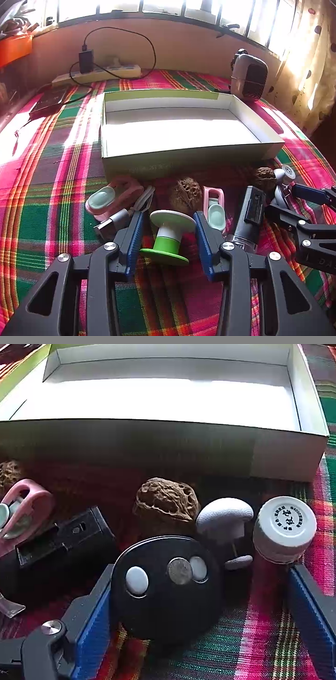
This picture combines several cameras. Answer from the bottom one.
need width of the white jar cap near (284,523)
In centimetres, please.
2.6
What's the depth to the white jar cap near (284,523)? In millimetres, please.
120
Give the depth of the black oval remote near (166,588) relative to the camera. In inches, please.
4.1
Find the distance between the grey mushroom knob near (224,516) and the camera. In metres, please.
0.118
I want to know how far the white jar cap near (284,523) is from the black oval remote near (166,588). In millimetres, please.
57
